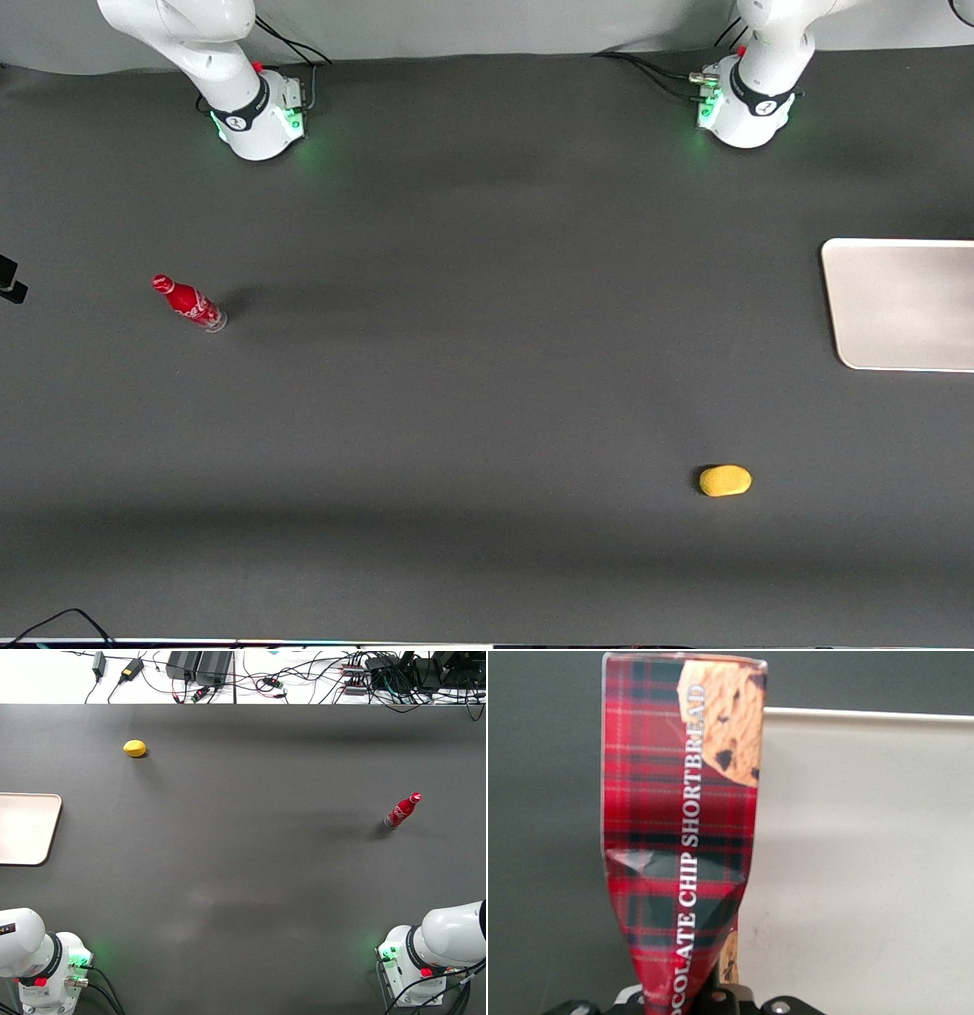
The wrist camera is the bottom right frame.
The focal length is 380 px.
1. Range to the spot at 607,799? (Unit: centimetres) Answer in a sentence.
The spot at 607,799 lies at roughly 9.4cm from the camera.
2. Please compare the dark table @ 498,798 and the red cookie box @ 682,838 and say which is nearer to the camera. Answer in a sentence.
When the dark table @ 498,798 and the red cookie box @ 682,838 are compared by distance to the camera, the closer is the red cookie box.
3. Can you tell me which is farther away, the tray @ 889,895 or the spot at 678,813? Answer in a sentence.
Out of the tray @ 889,895 and the spot at 678,813, the one further from the camera is the tray @ 889,895.
4. How long would a straight line from the red cookie box @ 682,838 to the tray @ 889,895 be? (Unit: centimetres) Answer in a sentence.
The distance from the red cookie box @ 682,838 to the tray @ 889,895 is 18.6cm.
